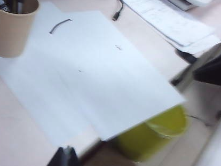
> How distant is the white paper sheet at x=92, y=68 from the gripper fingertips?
The gap is 351 millimeters.
